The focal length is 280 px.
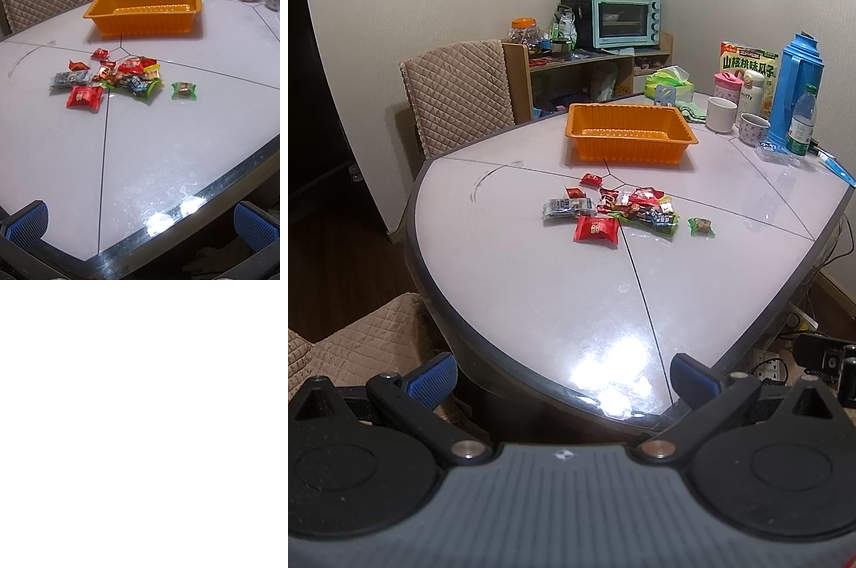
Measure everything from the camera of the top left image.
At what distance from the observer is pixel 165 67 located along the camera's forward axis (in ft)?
1.83

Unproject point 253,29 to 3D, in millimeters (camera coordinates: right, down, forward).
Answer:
(275, -266, 618)

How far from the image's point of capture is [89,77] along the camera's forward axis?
546 mm

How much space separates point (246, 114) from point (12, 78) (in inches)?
20.41

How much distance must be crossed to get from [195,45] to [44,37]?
0.42 metres

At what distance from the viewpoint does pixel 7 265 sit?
0.07 metres

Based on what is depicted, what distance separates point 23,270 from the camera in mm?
62

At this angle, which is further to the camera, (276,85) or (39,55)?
(39,55)

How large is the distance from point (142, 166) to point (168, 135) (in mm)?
69

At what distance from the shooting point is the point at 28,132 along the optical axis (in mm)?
492

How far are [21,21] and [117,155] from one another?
3.920 ft

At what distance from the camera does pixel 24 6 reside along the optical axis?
1242 millimetres

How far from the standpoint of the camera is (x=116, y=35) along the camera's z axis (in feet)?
2.21

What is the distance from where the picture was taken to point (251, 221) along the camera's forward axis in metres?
0.11

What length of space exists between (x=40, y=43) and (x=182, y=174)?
1.827 feet

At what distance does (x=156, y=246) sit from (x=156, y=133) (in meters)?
0.18

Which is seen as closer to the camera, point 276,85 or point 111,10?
point 276,85

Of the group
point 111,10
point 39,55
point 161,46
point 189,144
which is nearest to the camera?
point 189,144

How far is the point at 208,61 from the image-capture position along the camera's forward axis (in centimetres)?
55.3

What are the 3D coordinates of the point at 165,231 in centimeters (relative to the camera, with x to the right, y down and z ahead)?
(3.2, 11.3, 34.4)

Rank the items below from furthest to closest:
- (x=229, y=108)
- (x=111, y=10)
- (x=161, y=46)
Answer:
1. (x=111, y=10)
2. (x=161, y=46)
3. (x=229, y=108)

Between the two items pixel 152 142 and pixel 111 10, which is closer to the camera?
pixel 152 142

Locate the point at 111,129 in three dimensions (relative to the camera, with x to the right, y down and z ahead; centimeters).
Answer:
(-4.6, -1.7, 46.7)
